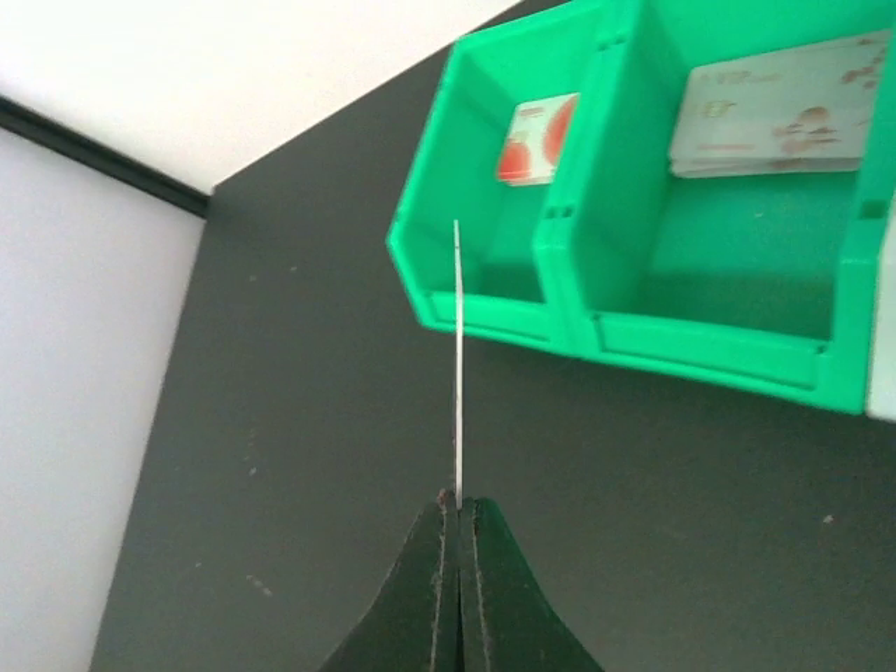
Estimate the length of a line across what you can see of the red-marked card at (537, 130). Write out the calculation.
Real size ≈ 6.0 cm
Opposite edges: (520, 185), (548, 98)
Size in the image = √((548 - 520)² + (185 - 98)²) = 91 px
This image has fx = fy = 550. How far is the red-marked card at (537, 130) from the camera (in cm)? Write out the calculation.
Distance = focal length · real size / size in the image = 550 · 6.0 / 91 = 36.3 cm
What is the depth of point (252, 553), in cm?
47.5
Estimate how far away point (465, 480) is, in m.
0.34
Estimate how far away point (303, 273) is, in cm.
55.3
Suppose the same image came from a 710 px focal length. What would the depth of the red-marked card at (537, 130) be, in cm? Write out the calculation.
Distance = focal length · real size / size in the image = 710 · 6.0 / 91 = 46.8 cm
